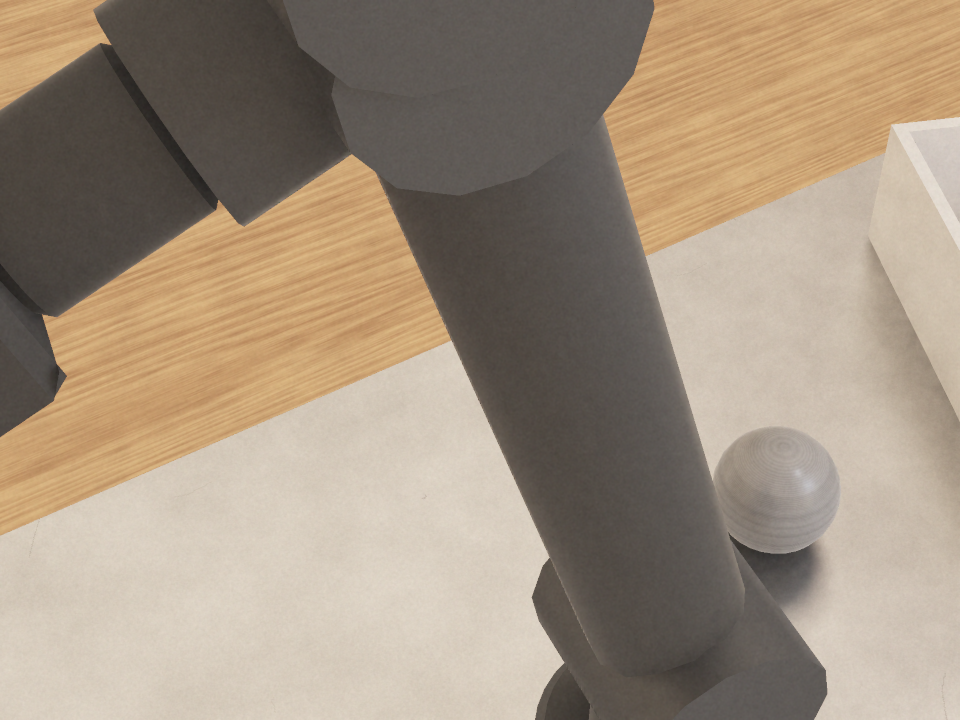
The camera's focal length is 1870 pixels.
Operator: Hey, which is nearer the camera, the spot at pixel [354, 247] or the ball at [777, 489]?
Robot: The ball at [777, 489].
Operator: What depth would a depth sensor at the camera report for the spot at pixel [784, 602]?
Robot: 32.5 inches.
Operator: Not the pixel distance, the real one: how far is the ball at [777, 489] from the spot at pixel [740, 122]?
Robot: 70.8 inches.
